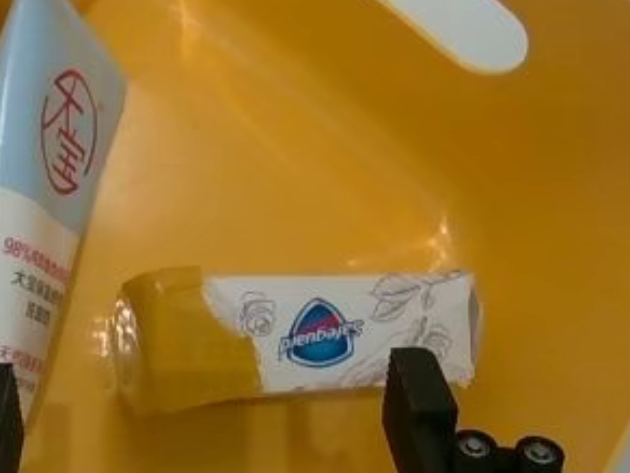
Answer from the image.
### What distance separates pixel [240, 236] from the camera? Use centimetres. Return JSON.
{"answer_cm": 28.6}

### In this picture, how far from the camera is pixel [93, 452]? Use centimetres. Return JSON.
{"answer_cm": 25.7}

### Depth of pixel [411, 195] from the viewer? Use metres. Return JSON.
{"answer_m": 0.314}

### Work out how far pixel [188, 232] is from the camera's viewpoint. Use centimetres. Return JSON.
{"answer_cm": 28.0}

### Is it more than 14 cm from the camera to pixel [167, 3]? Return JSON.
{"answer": true}

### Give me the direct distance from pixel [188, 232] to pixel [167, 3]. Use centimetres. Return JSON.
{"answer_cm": 7.9}

